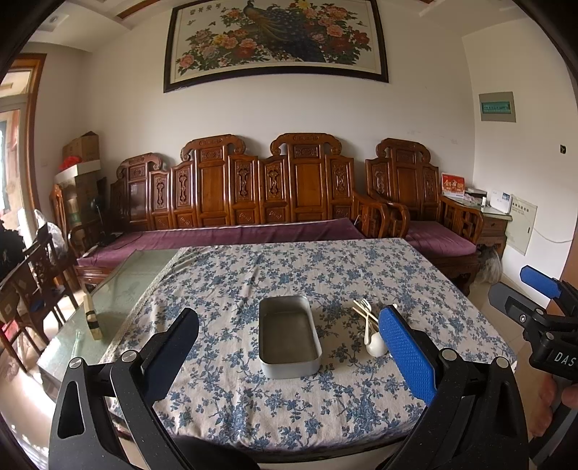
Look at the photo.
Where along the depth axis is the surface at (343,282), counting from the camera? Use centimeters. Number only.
69.1
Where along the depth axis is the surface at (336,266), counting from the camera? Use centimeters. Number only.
78.1
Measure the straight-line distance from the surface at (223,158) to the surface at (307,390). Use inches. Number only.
60.9
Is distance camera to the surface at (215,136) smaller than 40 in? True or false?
false
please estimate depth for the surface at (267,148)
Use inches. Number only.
60.2
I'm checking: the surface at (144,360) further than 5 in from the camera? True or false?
false
